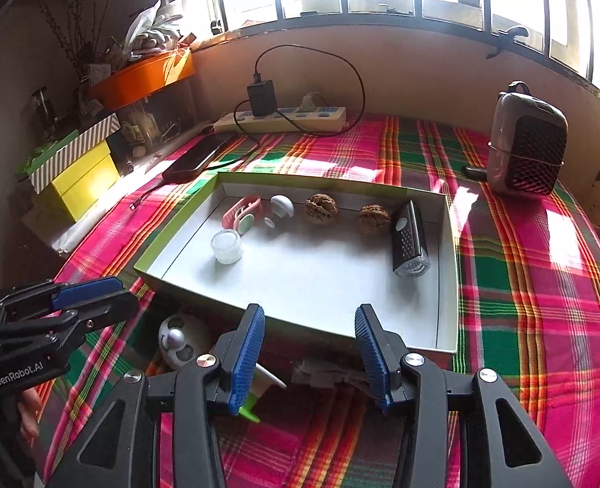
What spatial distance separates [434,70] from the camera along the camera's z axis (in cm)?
35.2

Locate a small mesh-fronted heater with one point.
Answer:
(526, 151)

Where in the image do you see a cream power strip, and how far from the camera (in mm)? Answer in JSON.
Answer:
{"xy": [282, 123], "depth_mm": 422}

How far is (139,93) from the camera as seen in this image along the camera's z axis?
1.242 feet

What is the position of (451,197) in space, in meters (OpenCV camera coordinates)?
(0.175, -0.054, 0.255)

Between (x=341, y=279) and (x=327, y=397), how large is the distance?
0.301 feet

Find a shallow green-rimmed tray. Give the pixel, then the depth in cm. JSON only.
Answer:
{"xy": [449, 284], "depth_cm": 15.4}

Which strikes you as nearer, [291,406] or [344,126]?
[291,406]

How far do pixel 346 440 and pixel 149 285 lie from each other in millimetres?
196

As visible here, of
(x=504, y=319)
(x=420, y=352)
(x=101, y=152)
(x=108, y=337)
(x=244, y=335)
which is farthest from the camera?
(x=101, y=152)

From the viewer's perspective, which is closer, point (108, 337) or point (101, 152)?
point (108, 337)

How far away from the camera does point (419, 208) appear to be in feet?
0.721

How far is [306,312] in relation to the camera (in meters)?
0.181

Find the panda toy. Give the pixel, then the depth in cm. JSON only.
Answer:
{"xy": [178, 340], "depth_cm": 15.1}

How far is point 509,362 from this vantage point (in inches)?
4.85

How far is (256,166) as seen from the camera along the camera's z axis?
0.343 m

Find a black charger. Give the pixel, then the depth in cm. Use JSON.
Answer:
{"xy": [262, 96], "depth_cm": 41.8}

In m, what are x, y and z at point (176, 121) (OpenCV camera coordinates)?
(-0.302, -0.299, 0.522)

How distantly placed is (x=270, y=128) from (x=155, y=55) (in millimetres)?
307

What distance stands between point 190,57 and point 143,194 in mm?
374

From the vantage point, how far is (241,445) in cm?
11.9

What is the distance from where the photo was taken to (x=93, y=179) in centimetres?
36.7
